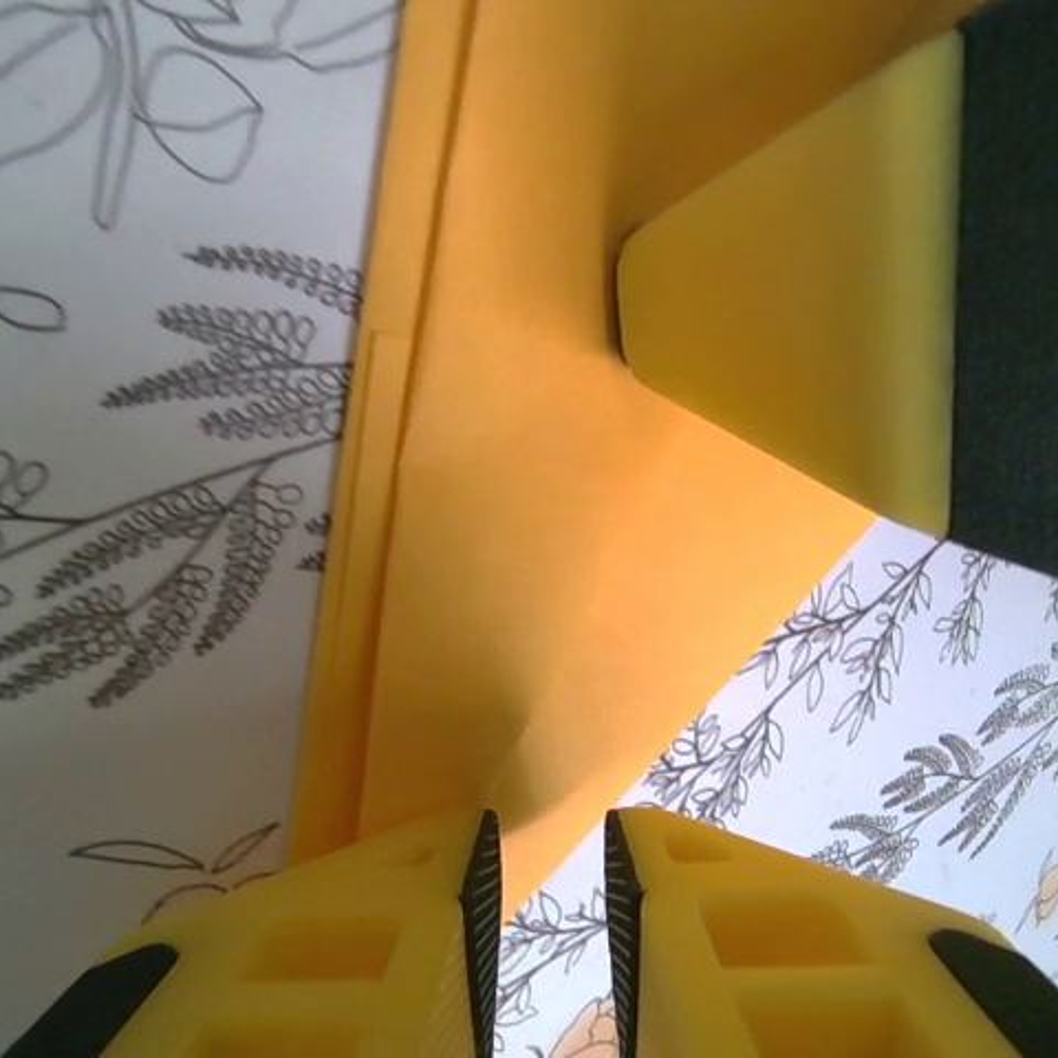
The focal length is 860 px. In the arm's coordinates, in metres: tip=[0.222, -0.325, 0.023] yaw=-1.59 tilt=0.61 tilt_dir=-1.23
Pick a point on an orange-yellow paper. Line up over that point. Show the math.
Orange-yellow paper: at (565, 556)
Spot straight below the gripper: (513, 810)
Gap right in the image ~ 0.007 m
Gap up in the image ~ 0.030 m
Image right, in the arm's axes = (cos(yaw), sin(yaw)) = (cos(-1.59), sin(-1.59)) = (-0.019, -1.000)
Image up, in the arm's axes = (-sin(yaw), cos(yaw)) = (1.000, -0.019)
Move = gap right * image right + gap up * image up = 0.007 * (-0.019, -1.000) + 0.030 * (1.000, -0.019) = (0.030, -0.008) m
Goal = tip + move = (0.222, -0.325) + (0.030, -0.008) = (0.252, -0.333) m
Distance to move = sqrt(0.030**2 + (-0.008)**2) = 0.031 m
Lined up to begin with (within 0.02 m)? 0.031 >= 0.02, so no
